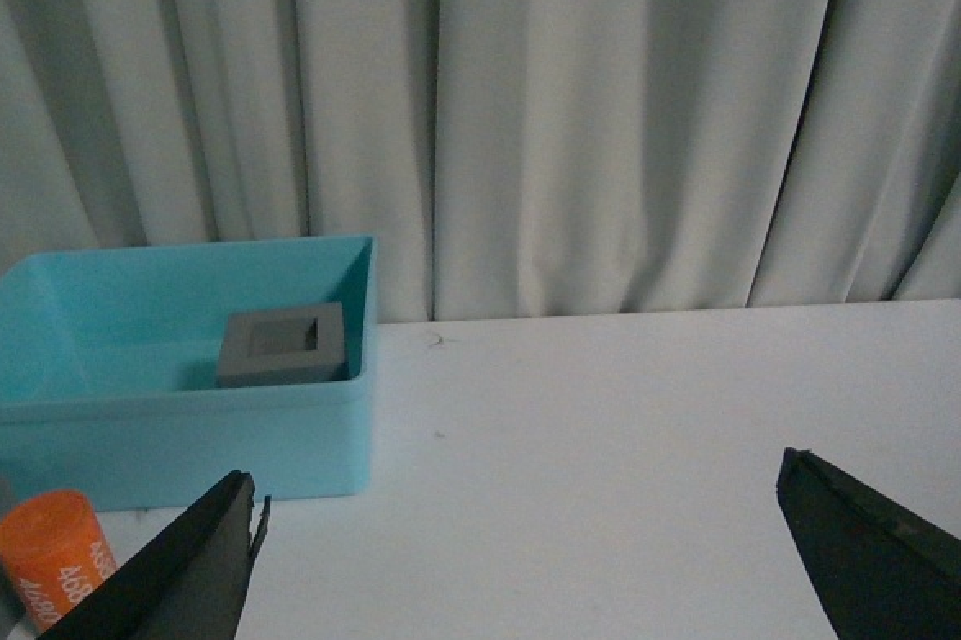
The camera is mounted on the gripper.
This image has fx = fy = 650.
Straight-line check: does the orange cylinder near <53, 573> lie within 0.2 m of the fingertips?
Answer:
no
Taking the square-recess cube near <285, 344> as the reference, is the orange cylinder near <53, 573> farther or closer from the camera's point of view?
Answer:
closer
If the robot picked up the square-recess cube near <285, 344>, which horizontal direction would it need to carry it to reach the orange cylinder near <53, 573>?
Answer:
left
For moving the orange cylinder near <53, 573> to the square-recess cube near <285, 344>, state the direction in the image: up or down.
Answer:
up
